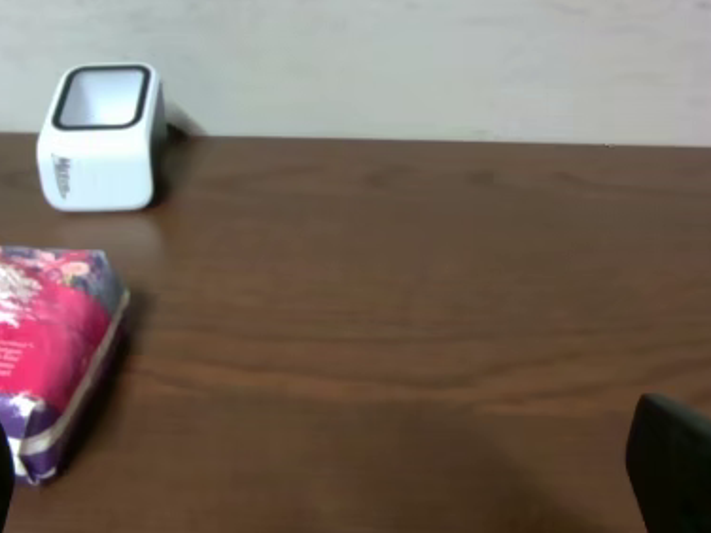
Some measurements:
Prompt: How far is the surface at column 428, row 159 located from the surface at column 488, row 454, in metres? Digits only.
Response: 0.328

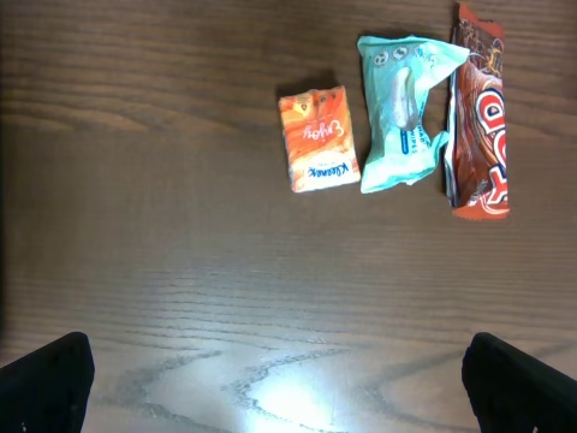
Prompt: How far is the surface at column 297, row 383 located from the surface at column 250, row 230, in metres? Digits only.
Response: 0.135

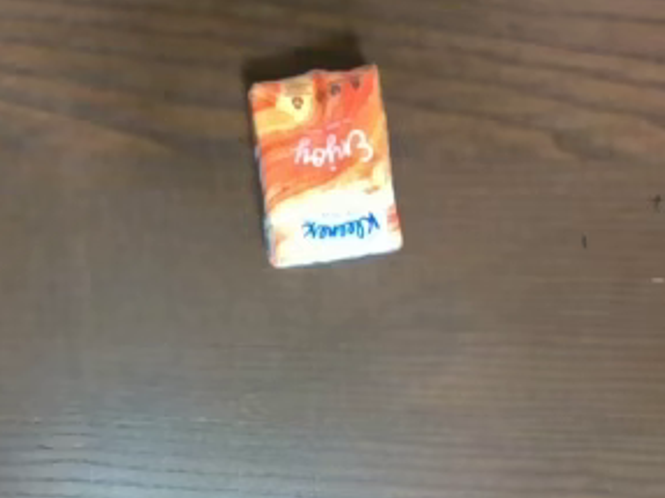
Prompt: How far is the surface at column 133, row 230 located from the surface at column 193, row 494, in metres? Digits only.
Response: 0.117

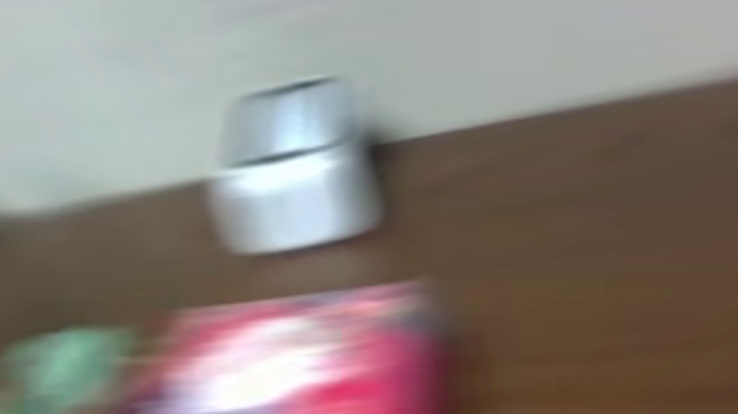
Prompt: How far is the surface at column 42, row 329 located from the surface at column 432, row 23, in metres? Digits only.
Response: 0.386

